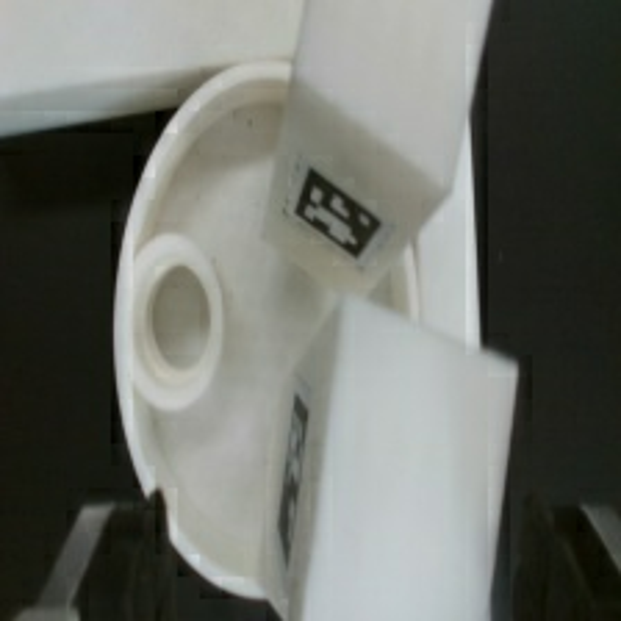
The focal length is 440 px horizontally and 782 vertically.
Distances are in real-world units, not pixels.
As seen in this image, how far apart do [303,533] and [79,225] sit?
0.128 metres

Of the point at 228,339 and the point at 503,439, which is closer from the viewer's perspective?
the point at 503,439

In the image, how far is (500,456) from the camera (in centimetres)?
8.3

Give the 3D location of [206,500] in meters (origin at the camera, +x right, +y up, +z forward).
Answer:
(-0.040, -0.040, 0.159)

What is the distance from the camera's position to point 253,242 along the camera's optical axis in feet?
0.547

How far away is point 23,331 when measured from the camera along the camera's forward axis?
6.54 inches

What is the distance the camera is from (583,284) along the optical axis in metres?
0.198

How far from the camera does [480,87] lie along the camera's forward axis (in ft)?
0.618

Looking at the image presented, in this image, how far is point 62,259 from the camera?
167mm

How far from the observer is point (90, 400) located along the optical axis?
0.170 metres

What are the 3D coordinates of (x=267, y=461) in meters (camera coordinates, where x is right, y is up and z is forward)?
(-0.018, -0.034, 0.168)

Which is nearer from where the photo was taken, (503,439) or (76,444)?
(503,439)

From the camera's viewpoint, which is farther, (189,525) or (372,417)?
(189,525)

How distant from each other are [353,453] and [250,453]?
0.096m

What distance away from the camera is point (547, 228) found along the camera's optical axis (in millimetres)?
195

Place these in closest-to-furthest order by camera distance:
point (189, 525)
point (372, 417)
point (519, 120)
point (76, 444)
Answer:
point (372, 417), point (189, 525), point (76, 444), point (519, 120)

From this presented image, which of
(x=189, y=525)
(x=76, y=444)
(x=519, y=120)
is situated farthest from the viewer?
(x=519, y=120)

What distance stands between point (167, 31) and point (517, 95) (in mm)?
144

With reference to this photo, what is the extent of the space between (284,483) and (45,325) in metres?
0.111

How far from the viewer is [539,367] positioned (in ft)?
0.643

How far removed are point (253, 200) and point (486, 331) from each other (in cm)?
10.5

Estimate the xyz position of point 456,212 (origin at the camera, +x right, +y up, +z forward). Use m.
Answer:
(0.050, 0.019, 0.156)

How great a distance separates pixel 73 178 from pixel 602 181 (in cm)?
22.4
